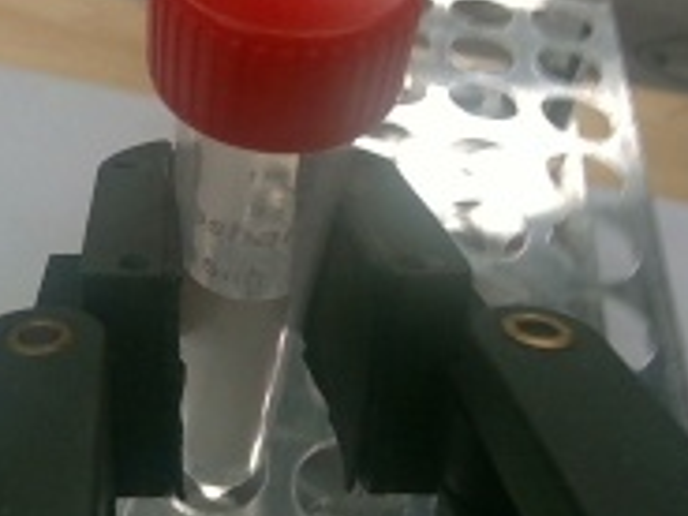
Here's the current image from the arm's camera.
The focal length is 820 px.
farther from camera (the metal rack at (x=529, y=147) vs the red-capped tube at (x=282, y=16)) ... the metal rack
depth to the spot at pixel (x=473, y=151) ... 21.1 centimeters
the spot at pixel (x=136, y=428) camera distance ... 8.0 centimeters
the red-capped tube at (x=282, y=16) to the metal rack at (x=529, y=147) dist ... 16.3 centimeters
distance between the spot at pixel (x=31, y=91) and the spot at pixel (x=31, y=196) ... 6.1 centimeters
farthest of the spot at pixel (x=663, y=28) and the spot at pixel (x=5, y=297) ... the spot at pixel (x=663, y=28)
